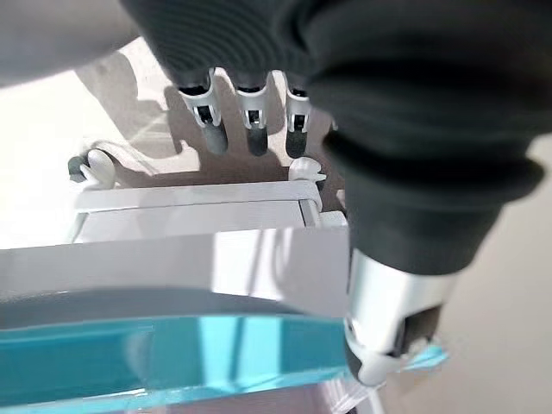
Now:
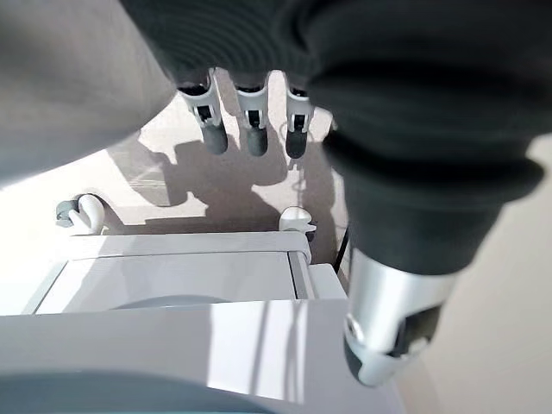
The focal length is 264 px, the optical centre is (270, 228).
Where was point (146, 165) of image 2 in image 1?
[150, 116]
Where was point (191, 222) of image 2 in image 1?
[200, 176]
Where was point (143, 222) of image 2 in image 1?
[153, 177]
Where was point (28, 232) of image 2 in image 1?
[42, 190]
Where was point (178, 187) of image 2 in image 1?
[185, 138]
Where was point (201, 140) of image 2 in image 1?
hidden
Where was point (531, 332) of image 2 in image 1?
[539, 260]
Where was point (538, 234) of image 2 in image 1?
out of view
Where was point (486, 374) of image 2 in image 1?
[490, 303]
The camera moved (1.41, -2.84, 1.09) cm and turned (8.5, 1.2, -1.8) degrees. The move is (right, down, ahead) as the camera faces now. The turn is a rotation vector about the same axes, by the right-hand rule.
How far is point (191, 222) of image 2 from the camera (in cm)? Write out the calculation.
Match in image 1: (200, 176)
Lens distortion: small
With the camera's turn undone = (200, 176) rotated by (-8.5, -1.2, 1.8) degrees = (196, 213)
Shift in y = 213 − 222 = -9 px, too small to triangulate
Depth ≈ 81.7 cm
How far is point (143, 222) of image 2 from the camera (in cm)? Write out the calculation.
Match in image 1: (153, 177)
Lens distortion: small
With the camera's turn undone = (153, 177) rotated by (-8.5, -1.2, 1.8) degrees = (150, 213)
Shift in y = 213 − 222 = -9 px, too small to triangulate
Depth ≈ 81.5 cm
